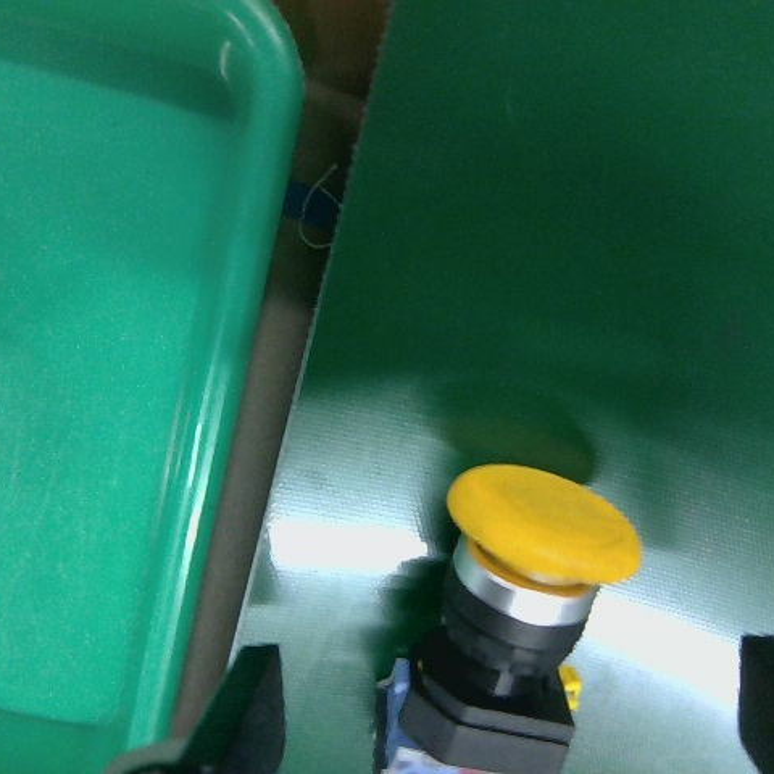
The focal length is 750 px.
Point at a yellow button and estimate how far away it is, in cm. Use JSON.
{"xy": [531, 516], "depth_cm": 14.3}
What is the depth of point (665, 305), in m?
0.15
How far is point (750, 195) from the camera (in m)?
0.15
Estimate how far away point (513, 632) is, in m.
0.14
